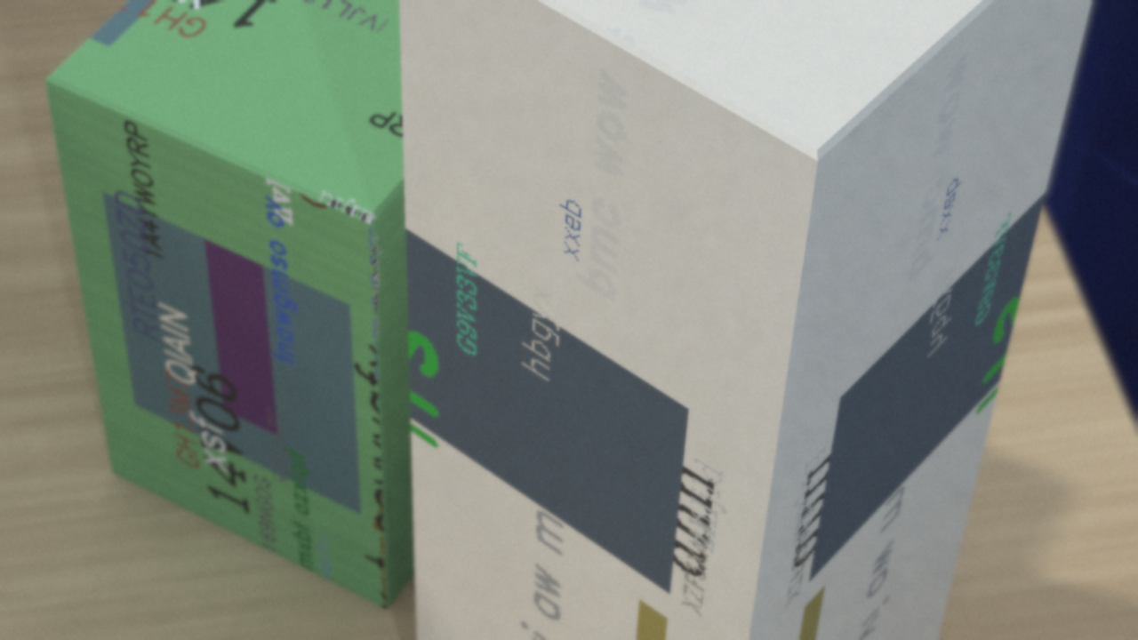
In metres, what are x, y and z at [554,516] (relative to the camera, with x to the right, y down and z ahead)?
(-0.002, 0.032, 0.407)

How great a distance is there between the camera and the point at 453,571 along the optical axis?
0.442 metres

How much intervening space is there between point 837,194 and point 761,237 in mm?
12

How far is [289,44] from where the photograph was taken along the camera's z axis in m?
0.443

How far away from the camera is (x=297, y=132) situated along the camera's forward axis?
0.428m

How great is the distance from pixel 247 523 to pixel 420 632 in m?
0.055

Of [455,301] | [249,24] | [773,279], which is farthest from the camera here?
[249,24]

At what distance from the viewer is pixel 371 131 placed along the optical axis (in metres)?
0.429

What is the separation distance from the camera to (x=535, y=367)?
0.384 m

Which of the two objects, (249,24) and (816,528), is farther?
(249,24)

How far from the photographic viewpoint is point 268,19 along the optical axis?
1.466 ft

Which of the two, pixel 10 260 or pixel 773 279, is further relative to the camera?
pixel 10 260

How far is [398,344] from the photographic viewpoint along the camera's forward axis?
447 mm

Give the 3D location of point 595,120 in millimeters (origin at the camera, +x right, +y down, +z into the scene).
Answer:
(3, -27, 338)

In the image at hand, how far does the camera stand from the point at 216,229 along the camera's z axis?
44.0 cm

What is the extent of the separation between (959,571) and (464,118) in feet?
0.636

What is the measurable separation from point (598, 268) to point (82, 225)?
13.9cm

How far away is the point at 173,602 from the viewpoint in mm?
498

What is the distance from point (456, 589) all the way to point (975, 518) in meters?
0.126

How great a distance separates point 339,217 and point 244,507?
3.94 inches

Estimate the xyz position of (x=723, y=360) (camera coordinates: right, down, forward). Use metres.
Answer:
(0.021, 0.006, 0.351)

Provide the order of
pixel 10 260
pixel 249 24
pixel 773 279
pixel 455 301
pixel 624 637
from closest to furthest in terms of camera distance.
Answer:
pixel 773 279, pixel 455 301, pixel 624 637, pixel 249 24, pixel 10 260
